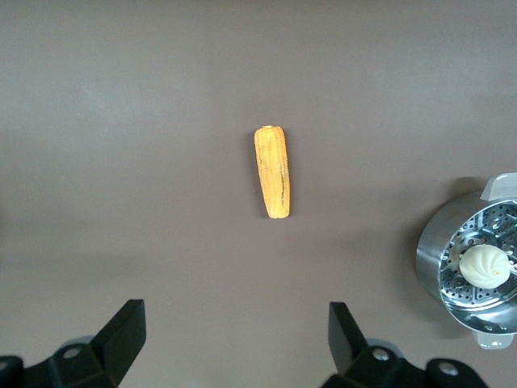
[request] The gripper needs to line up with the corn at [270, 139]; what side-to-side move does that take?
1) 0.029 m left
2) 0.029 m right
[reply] 2
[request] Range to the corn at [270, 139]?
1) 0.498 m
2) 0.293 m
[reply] 1
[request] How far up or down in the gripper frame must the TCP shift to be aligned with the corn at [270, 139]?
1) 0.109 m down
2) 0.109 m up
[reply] 2
